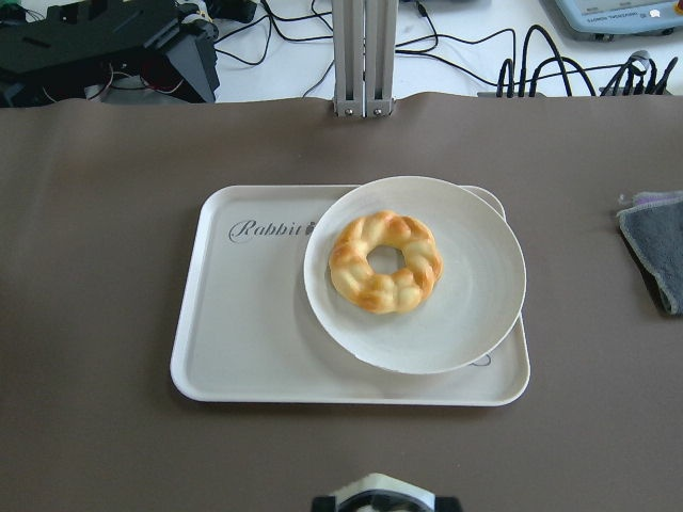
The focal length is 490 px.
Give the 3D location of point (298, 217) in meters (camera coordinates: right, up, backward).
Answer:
(-0.046, 0.039, -0.509)

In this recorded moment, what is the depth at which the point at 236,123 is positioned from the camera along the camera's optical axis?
57.7 cm

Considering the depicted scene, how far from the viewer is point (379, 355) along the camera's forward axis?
428mm

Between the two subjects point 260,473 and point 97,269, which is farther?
point 97,269

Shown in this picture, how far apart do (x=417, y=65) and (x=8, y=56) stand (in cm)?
56.0

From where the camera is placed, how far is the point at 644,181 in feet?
1.691

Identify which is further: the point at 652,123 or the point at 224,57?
the point at 224,57

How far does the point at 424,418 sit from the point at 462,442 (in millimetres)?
35

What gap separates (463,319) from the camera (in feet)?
1.446

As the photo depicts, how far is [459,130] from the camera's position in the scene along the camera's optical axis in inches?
21.97

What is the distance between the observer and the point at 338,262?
17.72 inches

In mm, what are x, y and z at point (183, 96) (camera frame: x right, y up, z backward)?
(-235, 233, -727)

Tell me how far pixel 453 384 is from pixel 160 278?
291mm

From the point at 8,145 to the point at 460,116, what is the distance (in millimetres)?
527

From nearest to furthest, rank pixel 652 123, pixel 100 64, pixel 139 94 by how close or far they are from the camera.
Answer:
pixel 652 123 → pixel 100 64 → pixel 139 94

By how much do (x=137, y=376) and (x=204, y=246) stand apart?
0.446ft

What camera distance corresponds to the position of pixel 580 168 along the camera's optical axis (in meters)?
0.527

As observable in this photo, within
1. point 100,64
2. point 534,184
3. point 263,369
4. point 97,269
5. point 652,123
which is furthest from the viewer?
point 100,64

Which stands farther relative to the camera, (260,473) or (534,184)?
(534,184)

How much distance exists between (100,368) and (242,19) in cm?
61.8

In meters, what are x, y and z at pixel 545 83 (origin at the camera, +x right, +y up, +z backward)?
(0.296, 0.249, -0.719)

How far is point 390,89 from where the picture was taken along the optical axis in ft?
1.772

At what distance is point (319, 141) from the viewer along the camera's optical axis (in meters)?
0.558
